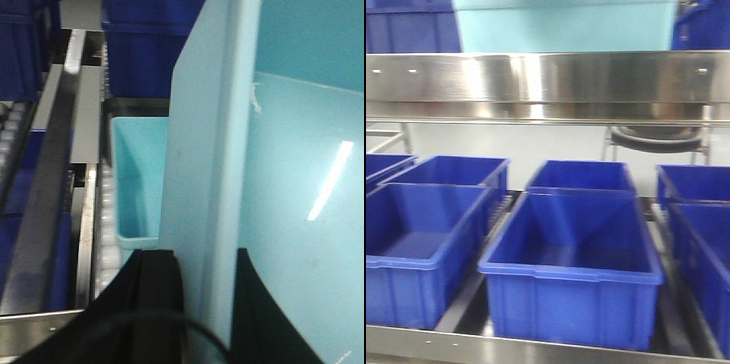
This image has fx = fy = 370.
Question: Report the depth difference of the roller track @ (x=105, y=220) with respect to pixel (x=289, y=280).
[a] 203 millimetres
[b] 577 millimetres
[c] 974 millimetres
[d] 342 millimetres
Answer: d

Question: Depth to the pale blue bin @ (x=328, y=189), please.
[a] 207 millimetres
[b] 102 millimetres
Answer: a

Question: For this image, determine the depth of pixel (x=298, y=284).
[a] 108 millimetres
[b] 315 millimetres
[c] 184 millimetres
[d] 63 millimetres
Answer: c

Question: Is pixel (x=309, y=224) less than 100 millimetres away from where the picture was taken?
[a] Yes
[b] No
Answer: b

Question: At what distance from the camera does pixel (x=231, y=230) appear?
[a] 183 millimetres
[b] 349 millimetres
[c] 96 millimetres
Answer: c

